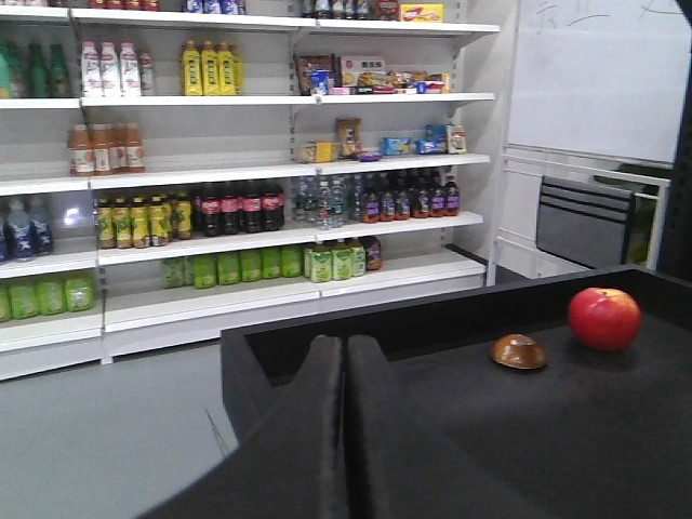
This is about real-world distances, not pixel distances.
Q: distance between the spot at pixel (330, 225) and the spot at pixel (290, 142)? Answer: Approx. 462mm
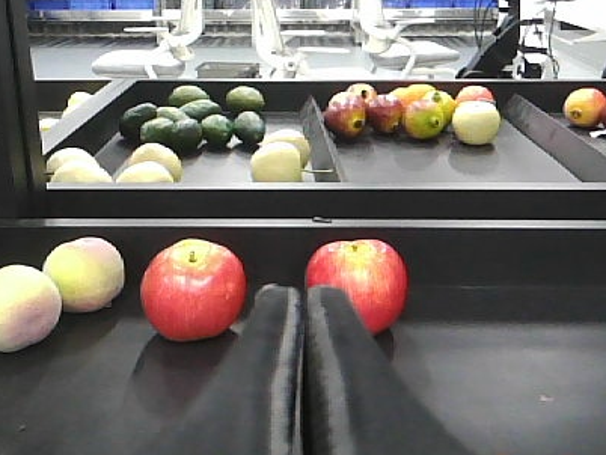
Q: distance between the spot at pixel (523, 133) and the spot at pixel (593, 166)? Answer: Approx. 313mm
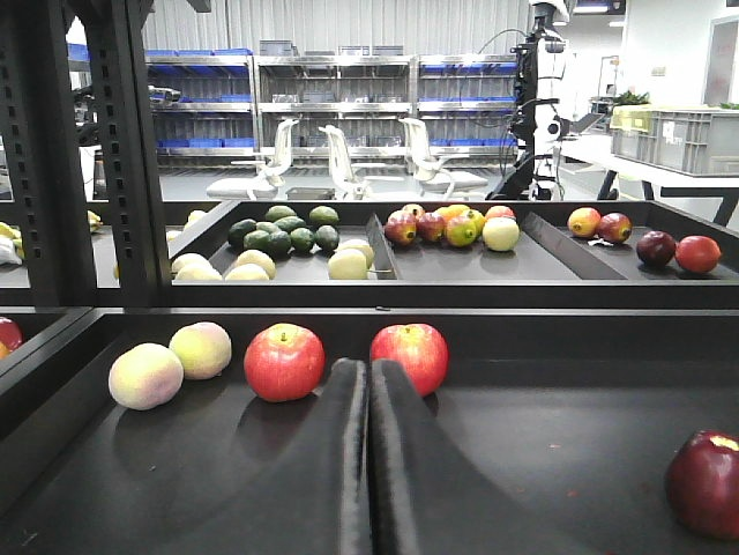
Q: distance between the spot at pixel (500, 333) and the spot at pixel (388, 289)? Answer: Approx. 191mm
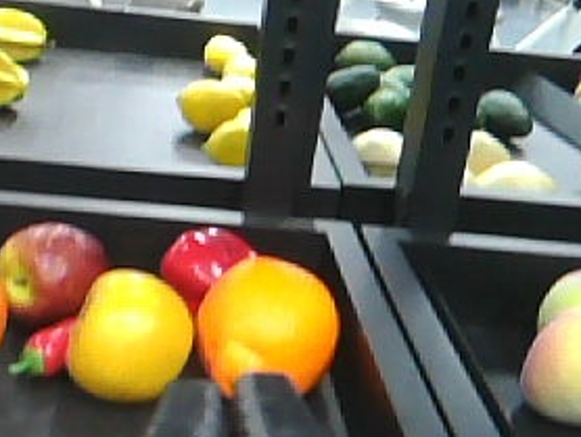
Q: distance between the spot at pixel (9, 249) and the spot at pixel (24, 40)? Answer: Approx. 755mm
